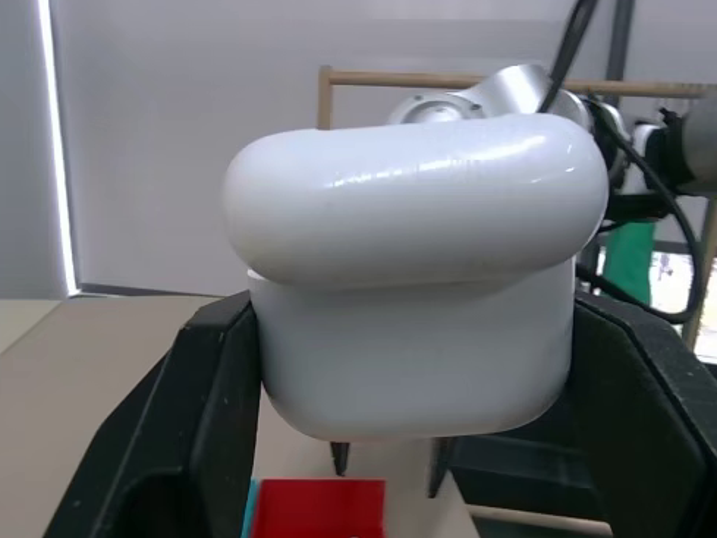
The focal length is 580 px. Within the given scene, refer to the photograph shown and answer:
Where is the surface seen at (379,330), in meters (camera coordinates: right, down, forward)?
(0.003, 0.009, 0.087)

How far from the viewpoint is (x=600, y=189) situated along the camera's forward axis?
2.99 inches

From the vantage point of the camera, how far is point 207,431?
64 mm

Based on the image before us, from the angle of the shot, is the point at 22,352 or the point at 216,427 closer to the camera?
the point at 216,427

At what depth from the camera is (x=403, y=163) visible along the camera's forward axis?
0.247 ft

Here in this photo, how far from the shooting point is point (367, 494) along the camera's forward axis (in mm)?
333

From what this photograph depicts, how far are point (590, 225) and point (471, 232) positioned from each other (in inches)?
0.64

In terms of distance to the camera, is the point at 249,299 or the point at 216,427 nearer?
the point at 216,427

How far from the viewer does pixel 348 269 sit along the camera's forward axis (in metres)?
0.078

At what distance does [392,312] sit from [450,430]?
2.2 centimetres

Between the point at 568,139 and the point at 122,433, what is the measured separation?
66 millimetres

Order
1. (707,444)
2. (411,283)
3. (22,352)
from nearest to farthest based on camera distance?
(707,444)
(411,283)
(22,352)

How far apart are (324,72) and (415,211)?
0.842m

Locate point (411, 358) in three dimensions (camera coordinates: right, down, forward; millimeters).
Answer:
(8, 14, 88)

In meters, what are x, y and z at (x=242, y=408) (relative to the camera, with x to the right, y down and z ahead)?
(-0.017, 0.020, 0.083)

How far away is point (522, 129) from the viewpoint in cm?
7.7

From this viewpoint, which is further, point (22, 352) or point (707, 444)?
point (22, 352)

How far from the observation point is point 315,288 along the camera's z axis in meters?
0.083

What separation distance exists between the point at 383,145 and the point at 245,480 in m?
0.050

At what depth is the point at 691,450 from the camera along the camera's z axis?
0.197 feet

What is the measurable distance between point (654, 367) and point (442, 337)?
29mm

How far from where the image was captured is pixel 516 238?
0.075m

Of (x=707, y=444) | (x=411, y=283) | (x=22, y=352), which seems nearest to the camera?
(x=707, y=444)
